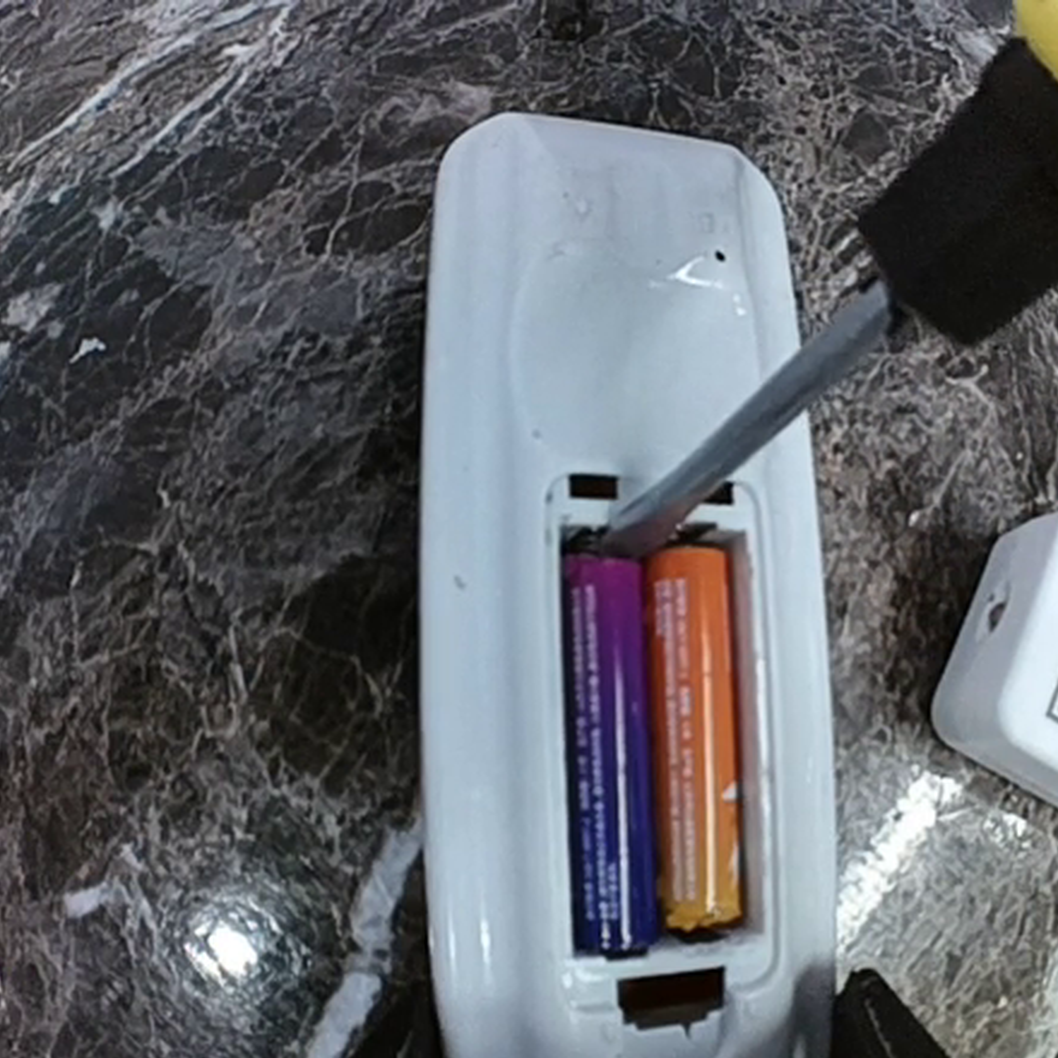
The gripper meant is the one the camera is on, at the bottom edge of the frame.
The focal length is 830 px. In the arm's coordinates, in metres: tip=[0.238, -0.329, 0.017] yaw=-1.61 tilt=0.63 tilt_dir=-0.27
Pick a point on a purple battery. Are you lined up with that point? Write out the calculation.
Purple battery: at (611, 830)
Where the gripper would land if lowered straight down: (646, 1017)
Offset right in the picture ~ -0.006 m
Offset up in the picture ~ 0.026 m
Picture right, in the arm's axes = (cos(yaw), sin(yaw)) = (cos(-1.61), sin(-1.61)) = (-0.039, -0.999)
Picture up, in the arm's axes = (-sin(yaw), cos(yaw)) = (0.999, -0.039)
Move = offset right * picture right + offset up * picture up = -0.006 * (-0.039, -0.999) + 0.026 * (0.999, -0.039) = (0.026, 0.005) m
Target = tip + move = (0.238, -0.329) + (0.026, 0.005) = (0.264, -0.324) m
Length of the move = sqrt(0.026**2 + 0.005**2) = 0.026 m
Lined up (within 0.02 m)? 0.026 >= 0.02, so no
